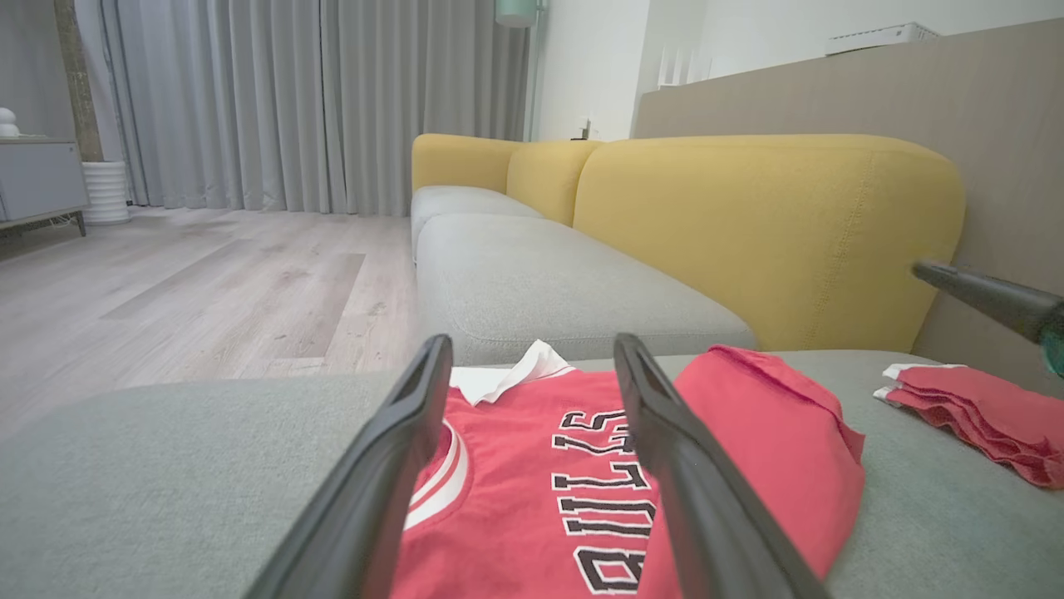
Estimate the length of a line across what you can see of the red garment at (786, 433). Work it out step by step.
Real span: about 17.2 cm
Endpoints: (720, 346), (854, 523)
Span in pixels = sqrt((854 - 720)^2 + (523 - 346)^2) = 222 px
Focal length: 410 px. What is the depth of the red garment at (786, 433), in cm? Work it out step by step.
Distance from the camera = focal length * real span / span in pixels = 410 * 17.2 / 222 = 31.8 cm
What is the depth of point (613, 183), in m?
1.340
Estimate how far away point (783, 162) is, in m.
0.740
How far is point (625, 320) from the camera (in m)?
0.647
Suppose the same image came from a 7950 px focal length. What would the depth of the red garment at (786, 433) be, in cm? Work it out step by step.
Distance from the camera = focal length * real span / span in pixels = 7950 * 17.2 / 222 = 615.9 cm
